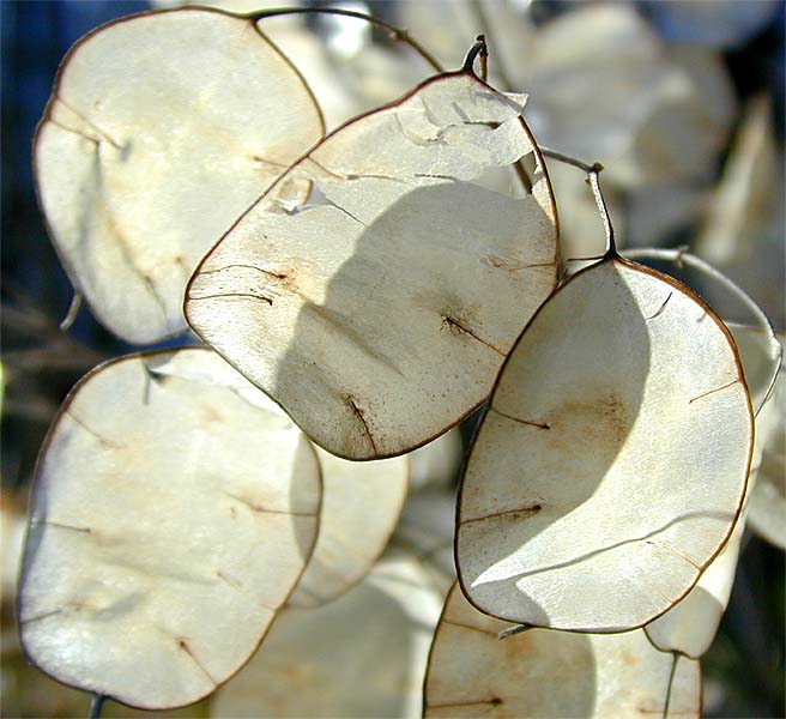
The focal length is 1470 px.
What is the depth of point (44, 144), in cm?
17.0
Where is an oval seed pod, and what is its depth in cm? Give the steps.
Position in the image: (387, 270)
Edges: (276, 399), (520, 104)
Size in pixels = √((520 − 276)² + (399 − 104)²) = 383 px
Real size ≈ 3.8 cm
Depth = focal length × real size ÷ size in pixels = 1470 × 3.8 ÷ 383 = 14.6 cm
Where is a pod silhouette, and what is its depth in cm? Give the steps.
Position in the image: (606, 457)
Edges: (542, 626), (671, 281)
Size in pixels = √((671 − 542)² + (626 − 281)²) = 368 px
Real size ≈ 3.6 cm
Depth = focal length × real size ÷ size in pixels = 1470 × 3.6 ÷ 368 = 14.4 cm
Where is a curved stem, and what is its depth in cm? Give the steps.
Position in the image: (350, 14)
Edges: (249, 12), (443, 70)
Size in pixels = √((443 − 249)² + (70 − 12)²) = 202 px
Real size ≈ 2.4 cm
Depth = focal length × real size ÷ size in pixels = 1470 × 2.4 ÷ 202 = 17.5 cm
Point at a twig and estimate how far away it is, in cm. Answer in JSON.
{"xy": [603, 209], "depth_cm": 14.5}
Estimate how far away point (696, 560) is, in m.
0.145
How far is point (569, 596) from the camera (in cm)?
14.5
